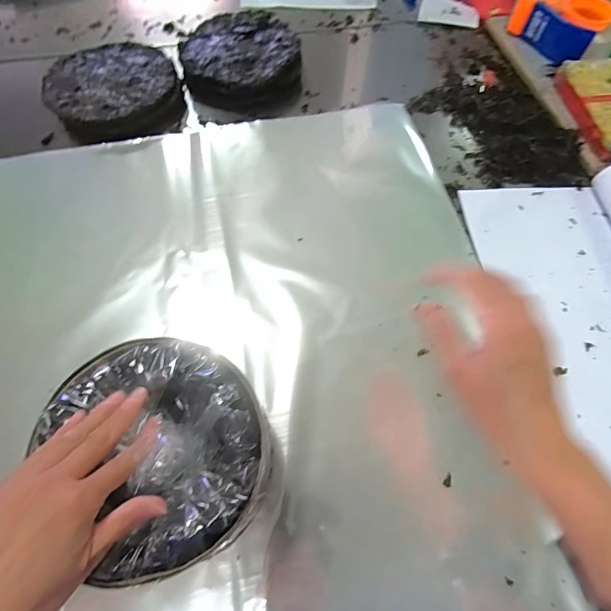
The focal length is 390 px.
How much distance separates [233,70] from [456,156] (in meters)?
0.383

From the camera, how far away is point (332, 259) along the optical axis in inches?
20.28

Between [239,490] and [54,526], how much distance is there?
119 mm

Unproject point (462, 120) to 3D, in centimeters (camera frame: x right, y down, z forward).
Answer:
(25.7, -30.2, 63.6)

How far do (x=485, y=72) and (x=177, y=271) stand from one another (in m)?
0.641

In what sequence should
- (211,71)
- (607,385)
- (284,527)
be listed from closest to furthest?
(284,527) < (607,385) < (211,71)

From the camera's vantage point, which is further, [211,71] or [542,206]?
[211,71]

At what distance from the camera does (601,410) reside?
0.430 metres

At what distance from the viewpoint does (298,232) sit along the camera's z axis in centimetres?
53.1

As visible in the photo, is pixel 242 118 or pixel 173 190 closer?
pixel 173 190

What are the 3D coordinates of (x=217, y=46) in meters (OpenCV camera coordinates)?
(-0.151, -0.446, 0.671)

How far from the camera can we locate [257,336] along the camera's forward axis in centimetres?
48.3

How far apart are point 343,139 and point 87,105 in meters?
0.404

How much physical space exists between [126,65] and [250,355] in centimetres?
55.1

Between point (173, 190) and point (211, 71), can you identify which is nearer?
point (173, 190)

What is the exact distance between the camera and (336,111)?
0.647m

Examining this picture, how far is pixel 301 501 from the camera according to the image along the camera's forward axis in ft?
1.285

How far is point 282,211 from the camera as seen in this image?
546 mm

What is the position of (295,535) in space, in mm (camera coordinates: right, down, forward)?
(-10, 228, 386)

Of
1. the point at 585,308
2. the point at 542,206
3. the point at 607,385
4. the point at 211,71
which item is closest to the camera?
the point at 607,385

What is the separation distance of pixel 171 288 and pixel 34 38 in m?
0.649

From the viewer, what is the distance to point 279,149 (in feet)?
1.984

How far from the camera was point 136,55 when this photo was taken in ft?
2.173
